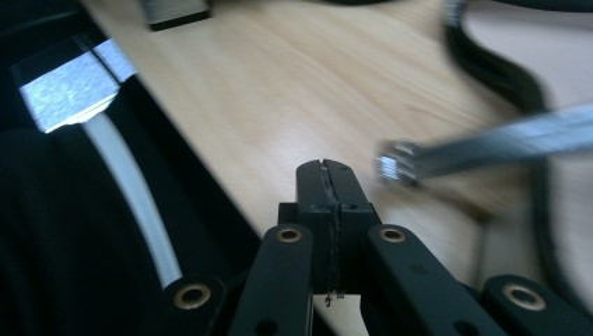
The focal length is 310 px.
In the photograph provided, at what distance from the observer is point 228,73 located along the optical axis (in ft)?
0.625

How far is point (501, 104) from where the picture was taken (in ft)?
0.509

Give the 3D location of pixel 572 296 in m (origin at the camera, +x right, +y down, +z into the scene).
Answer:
(0.082, 0.038, 0.090)

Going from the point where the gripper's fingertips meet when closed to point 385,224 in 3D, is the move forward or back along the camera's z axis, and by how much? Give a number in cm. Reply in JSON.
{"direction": "back", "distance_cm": 3.7}

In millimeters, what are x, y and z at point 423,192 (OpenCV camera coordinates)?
(56, 11, 134)

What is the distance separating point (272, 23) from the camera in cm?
21.5

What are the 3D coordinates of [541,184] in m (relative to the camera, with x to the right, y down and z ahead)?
(0.104, 0.007, 0.128)

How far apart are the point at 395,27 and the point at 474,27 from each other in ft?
0.152

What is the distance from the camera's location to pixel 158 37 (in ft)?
0.726

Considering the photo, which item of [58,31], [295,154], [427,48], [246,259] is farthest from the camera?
[58,31]

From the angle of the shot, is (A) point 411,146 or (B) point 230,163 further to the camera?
(B) point 230,163

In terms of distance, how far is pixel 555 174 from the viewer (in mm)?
131

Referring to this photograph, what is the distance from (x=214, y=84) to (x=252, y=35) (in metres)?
0.050

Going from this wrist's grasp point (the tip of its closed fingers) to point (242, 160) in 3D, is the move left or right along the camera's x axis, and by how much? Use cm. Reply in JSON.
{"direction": "left", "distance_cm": 3.5}

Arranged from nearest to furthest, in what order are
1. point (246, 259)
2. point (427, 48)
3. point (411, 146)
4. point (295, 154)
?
point (411, 146), point (246, 259), point (295, 154), point (427, 48)

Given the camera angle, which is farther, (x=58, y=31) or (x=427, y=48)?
(x=58, y=31)

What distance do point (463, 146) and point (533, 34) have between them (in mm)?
136

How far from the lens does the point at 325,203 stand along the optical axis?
0.268 feet

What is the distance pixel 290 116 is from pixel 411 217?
3.17 inches

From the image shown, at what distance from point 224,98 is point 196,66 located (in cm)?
3.9

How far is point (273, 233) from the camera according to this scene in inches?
2.88

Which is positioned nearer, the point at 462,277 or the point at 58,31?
the point at 462,277

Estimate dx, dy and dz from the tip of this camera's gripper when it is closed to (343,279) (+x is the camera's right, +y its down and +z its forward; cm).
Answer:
(0.3, 2.2, -3.5)

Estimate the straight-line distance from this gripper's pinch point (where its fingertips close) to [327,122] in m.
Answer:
0.057

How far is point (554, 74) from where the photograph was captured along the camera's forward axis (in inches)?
6.17

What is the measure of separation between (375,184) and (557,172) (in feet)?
0.258

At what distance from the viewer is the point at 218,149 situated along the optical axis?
0.520 feet
